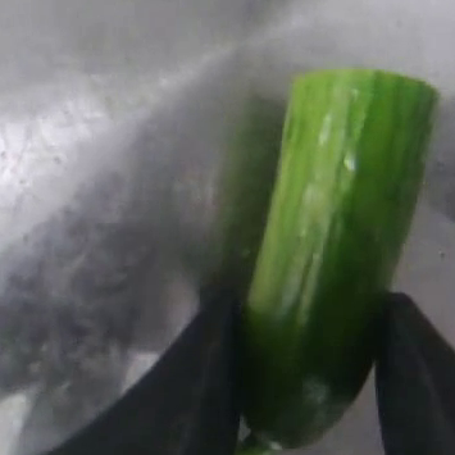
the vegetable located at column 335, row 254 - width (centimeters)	2.3
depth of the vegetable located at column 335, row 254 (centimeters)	9.9
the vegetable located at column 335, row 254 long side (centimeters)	6.4
